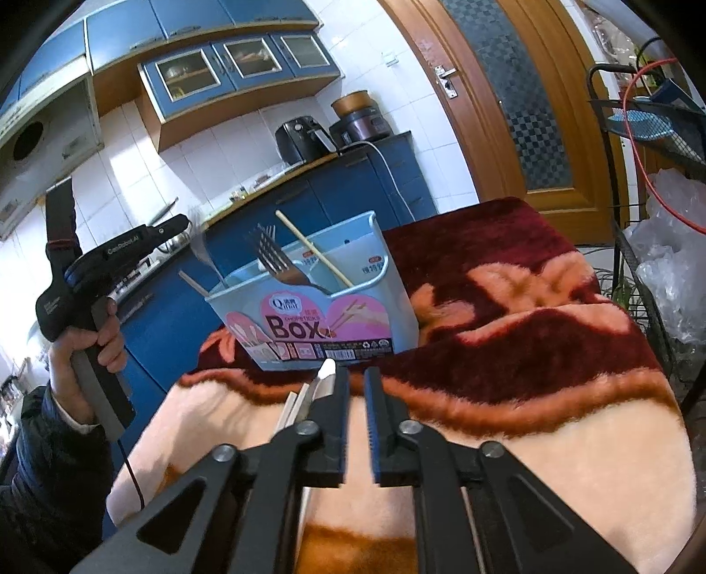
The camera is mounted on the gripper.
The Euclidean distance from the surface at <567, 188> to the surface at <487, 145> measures 44 centimeters.
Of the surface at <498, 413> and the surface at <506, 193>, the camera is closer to the surface at <498, 413>.
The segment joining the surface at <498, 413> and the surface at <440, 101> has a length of 142 centimeters.
